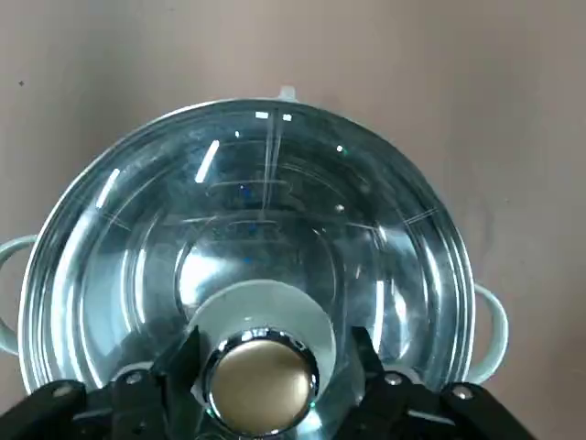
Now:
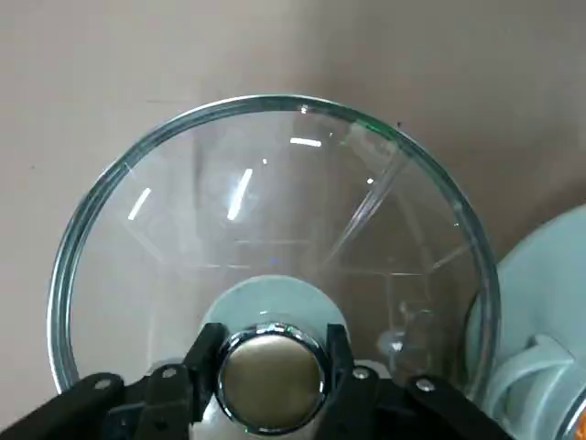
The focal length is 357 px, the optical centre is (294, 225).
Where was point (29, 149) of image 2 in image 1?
out of view
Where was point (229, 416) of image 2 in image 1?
moved
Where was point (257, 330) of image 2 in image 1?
moved
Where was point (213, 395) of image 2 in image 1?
on the gripper
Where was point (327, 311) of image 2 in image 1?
moved
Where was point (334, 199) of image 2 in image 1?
out of view
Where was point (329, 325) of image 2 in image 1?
on the gripper
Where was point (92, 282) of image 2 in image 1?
out of view
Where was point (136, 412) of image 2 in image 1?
on the gripper
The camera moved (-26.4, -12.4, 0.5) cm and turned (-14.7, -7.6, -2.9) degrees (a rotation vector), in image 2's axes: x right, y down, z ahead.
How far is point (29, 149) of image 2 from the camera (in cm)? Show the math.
Match in image 1: out of view, so can't triangulate
Estimated depth ≈ 29.2 cm
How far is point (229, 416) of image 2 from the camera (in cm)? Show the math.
Match in image 1: it moved, so can't triangulate
Estimated depth ≈ 12.5 cm
